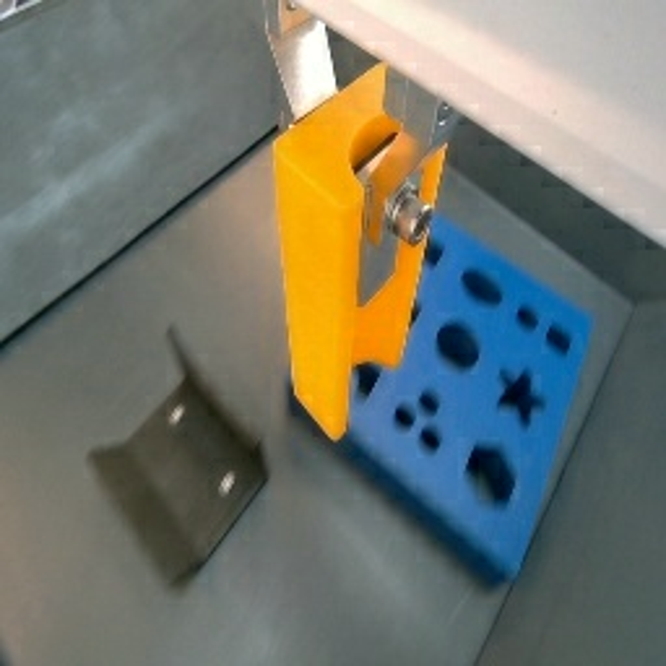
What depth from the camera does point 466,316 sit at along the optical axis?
0.41 meters

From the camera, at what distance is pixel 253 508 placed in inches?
14.79

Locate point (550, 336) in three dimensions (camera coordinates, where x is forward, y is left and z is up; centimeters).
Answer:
(42.0, -23.4, -0.3)

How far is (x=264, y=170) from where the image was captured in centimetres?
56.4

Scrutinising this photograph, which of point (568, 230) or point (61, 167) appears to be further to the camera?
point (568, 230)

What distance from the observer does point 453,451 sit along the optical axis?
0.35 m

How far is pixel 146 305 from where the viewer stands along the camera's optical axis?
46.5 cm

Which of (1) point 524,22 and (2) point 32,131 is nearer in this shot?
(1) point 524,22

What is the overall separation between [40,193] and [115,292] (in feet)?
0.36

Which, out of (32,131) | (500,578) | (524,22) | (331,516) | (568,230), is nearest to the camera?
(524,22)

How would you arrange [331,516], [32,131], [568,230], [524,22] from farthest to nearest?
[568,230]
[32,131]
[331,516]
[524,22]

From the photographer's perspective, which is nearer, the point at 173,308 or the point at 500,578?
the point at 500,578

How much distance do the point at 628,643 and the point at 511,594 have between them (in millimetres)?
84

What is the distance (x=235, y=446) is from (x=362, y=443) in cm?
12.5

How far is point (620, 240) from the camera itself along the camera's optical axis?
47.4 cm

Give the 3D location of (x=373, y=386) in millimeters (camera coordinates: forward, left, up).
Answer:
(412, -48, -41)

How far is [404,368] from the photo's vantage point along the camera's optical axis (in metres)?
0.39

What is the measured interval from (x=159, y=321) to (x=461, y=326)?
32.9cm

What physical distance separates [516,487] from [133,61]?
549 mm

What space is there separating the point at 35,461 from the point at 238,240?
0.28 metres

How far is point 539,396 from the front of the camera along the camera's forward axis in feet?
1.24

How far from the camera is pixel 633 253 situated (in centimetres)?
46.9

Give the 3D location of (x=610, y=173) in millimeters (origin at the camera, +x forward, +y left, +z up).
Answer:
(61, -43, 18)
